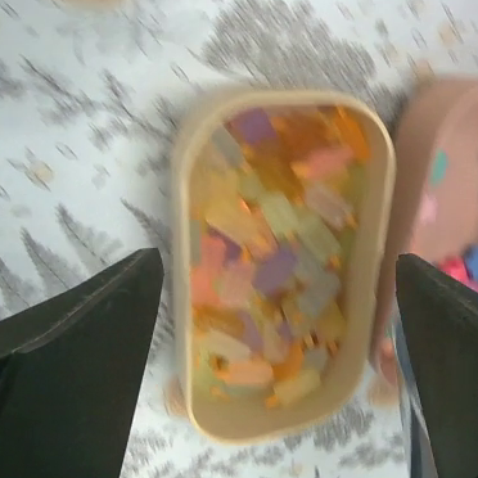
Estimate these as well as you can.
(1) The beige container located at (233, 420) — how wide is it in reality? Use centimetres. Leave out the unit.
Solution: 10.6
